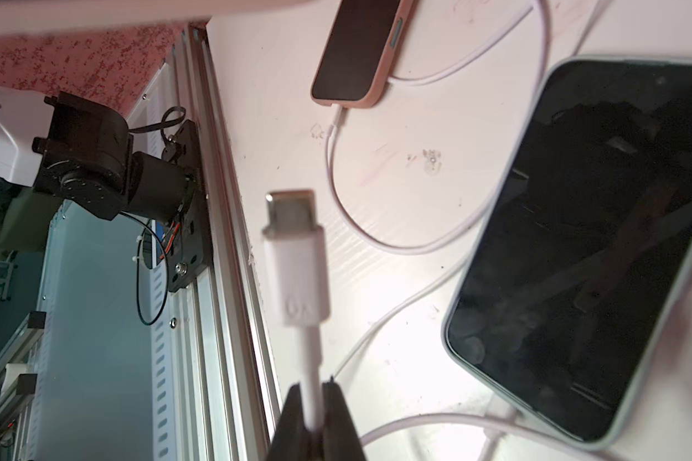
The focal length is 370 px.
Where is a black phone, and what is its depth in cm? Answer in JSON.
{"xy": [639, 129], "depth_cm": 15.5}
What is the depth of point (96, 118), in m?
0.340
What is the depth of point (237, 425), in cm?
28.1
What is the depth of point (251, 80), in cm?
41.1
